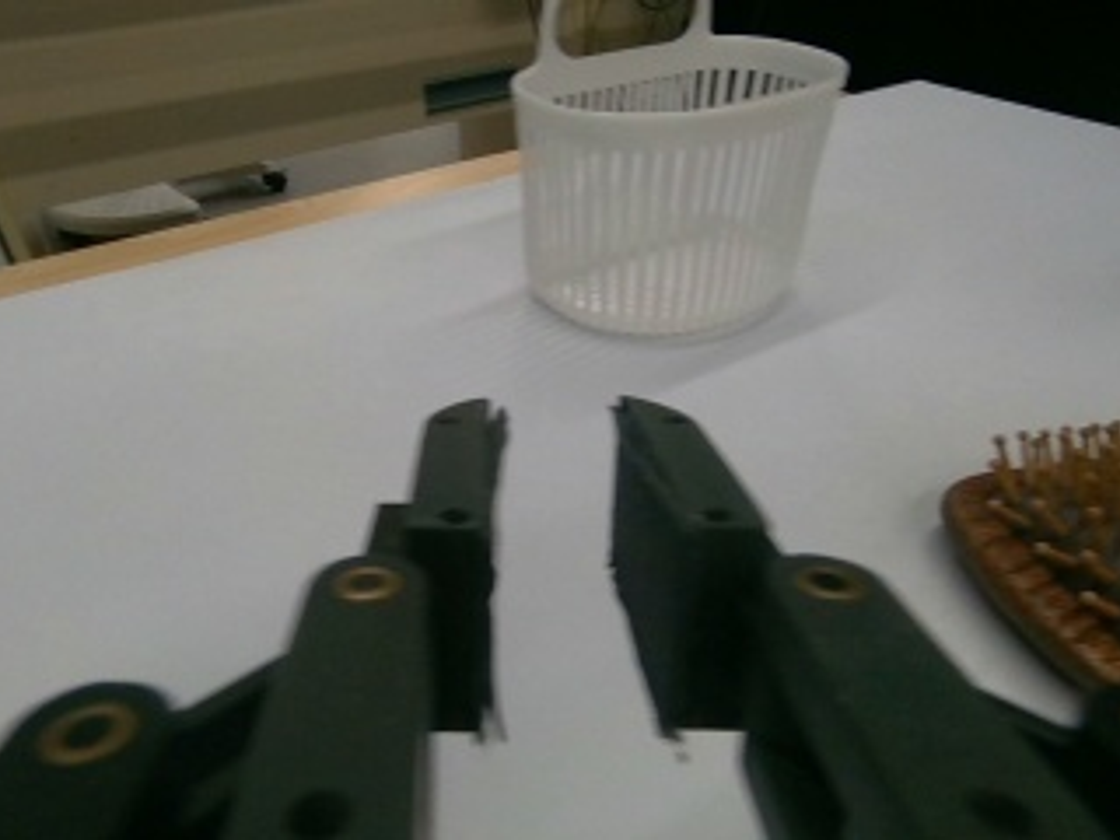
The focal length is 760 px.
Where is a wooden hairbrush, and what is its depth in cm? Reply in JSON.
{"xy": [1086, 519], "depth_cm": 19.9}
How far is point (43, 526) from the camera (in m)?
0.25
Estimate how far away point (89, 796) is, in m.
0.05
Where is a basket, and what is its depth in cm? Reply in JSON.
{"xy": [670, 131], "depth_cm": 25.9}
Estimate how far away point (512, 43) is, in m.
1.53
